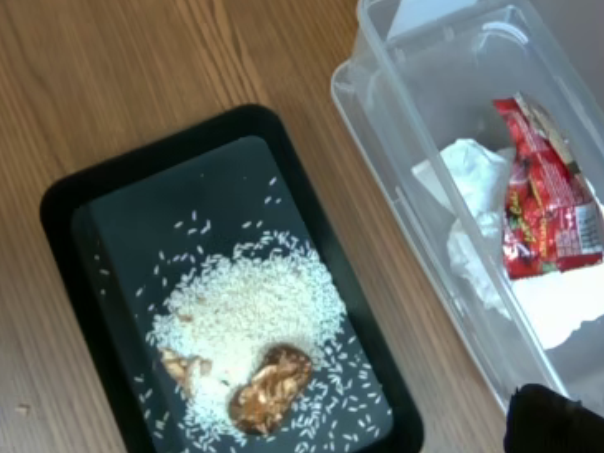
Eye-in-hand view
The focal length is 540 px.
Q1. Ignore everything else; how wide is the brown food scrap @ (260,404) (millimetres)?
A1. 34 mm

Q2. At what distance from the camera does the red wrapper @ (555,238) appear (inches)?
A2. 14 in

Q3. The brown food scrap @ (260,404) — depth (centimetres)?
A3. 38 cm

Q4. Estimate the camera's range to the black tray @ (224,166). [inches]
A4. 17 in

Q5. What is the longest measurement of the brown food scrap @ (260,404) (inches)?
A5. 3 in

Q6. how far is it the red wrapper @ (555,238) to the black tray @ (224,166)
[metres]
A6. 0.24 m

